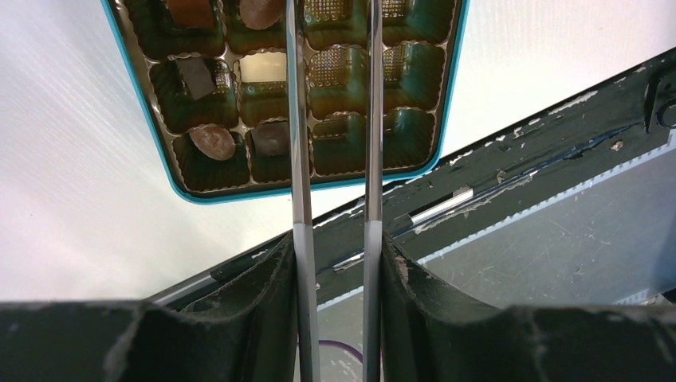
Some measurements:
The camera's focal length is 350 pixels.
estimated 3D distance, pixel <102, 191> to pixel <339, 251>	21.9 cm
front-most of pixel <428, 138>, pixel <339, 251>	pixel <428, 138>
depth at pixel <112, 25>	16.0 cm
pixel <565, 200> camera distance	39.7 cm
lens-to-pixel <102, 191> distance	26.9 cm
farther object (pixel <229, 262> | pixel <476, 106>)	pixel <229, 262>
